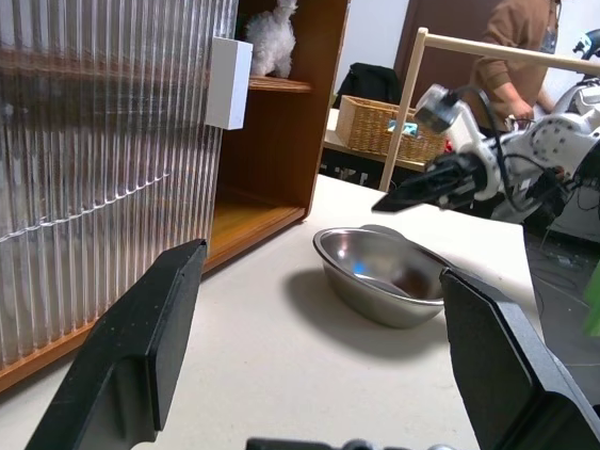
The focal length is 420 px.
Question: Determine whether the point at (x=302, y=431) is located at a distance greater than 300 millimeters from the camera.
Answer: no

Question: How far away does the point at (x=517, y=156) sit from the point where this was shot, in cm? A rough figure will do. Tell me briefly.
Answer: The distance from the camera to the point at (x=517, y=156) is 43 centimeters.

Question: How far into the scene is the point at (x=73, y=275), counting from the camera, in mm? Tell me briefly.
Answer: The distance from the camera to the point at (x=73, y=275) is 219 millimeters.

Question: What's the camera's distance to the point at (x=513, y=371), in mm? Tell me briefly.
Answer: The point at (x=513, y=371) sits 75 millimeters from the camera.

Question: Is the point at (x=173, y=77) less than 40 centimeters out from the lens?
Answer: yes

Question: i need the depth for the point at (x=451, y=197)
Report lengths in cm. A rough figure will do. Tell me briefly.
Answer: The depth of the point at (x=451, y=197) is 45 centimeters.

